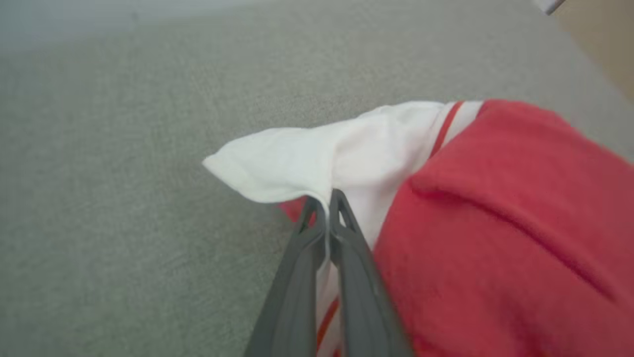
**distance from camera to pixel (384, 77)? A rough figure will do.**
Roughly 17 cm

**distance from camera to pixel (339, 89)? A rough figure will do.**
Roughly 16 cm

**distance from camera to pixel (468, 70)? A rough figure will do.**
Roughly 20 cm

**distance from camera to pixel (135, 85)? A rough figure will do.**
Roughly 13 cm

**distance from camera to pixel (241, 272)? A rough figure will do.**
Roughly 11 cm

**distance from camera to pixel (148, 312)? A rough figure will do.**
Roughly 10 cm

